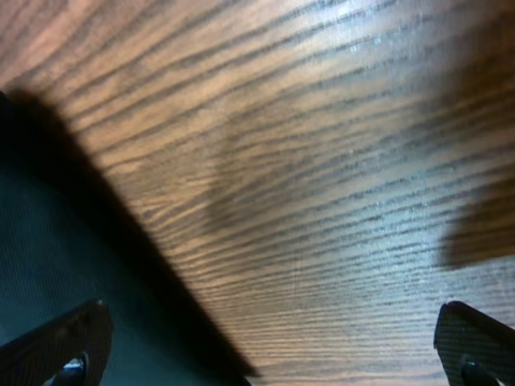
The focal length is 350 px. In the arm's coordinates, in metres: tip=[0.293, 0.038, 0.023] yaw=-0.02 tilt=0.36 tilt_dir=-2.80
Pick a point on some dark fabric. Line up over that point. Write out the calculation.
Dark fabric: at (32, 252)
Where the gripper would land: (305, 244)
Gap right in the image ≈ -0.105 m
Gap up in the image ≈ -0.014 m
Image right, in the arm's axes = (cos(yaw), sin(yaw)) = (cos(-0.02), sin(-0.02)) = (1.000, -0.020)
Image up, in the arm's axes = (-sin(yaw), cos(yaw)) = (0.020, 1.000)
Move = gap right · image right + gap up · image up = -0.105 · (1.000, -0.020) + (-0.014) · (0.020, 1.000) = (-0.105, -0.012) m
Target = tip + move = (0.293, 0.038) + (-0.105, -0.012) = (0.188, 0.026) m
Distance to move = √((-0.105)² + (-0.012)²) = 0.106 m
Lined up before the move (within 0.02 m)? 0.106 ≥ 0.02, so no
